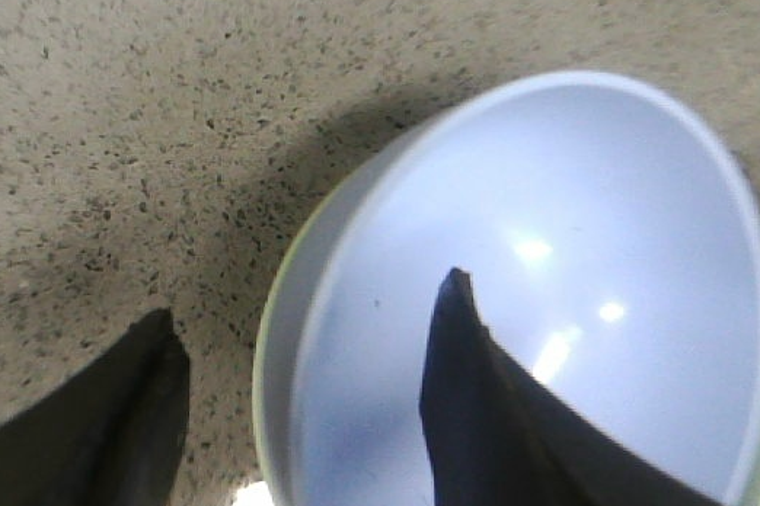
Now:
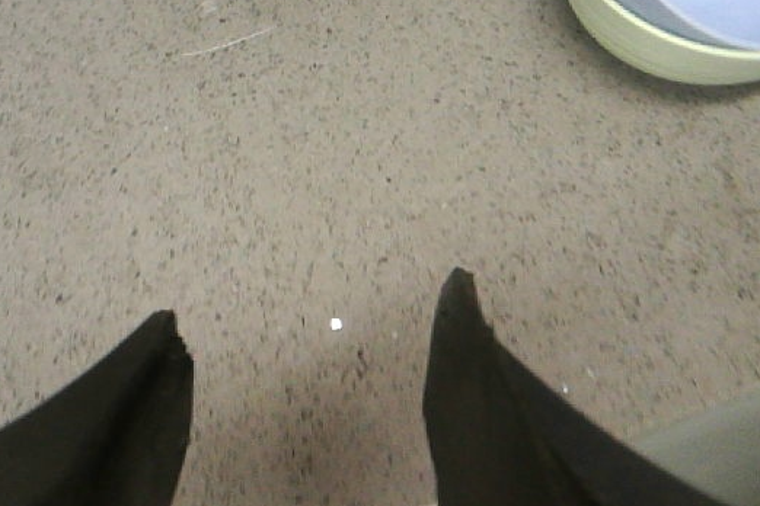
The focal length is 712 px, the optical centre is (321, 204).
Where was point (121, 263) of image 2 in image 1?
out of view
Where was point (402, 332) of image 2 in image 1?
out of view
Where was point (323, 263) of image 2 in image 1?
out of view
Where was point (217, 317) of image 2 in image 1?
out of view
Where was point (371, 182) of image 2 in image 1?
out of view
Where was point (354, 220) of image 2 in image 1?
out of view
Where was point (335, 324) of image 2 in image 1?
out of view
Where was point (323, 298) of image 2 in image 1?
out of view
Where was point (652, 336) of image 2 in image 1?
out of view
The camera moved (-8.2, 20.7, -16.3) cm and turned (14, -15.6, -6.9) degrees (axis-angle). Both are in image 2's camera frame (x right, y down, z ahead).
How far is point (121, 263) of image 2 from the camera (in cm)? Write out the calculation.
In image 1: out of view, so can't triangulate
Depth: about 30.4 cm
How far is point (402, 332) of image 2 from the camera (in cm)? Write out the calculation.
In image 1: out of view, so can't triangulate
Depth: about 28.6 cm
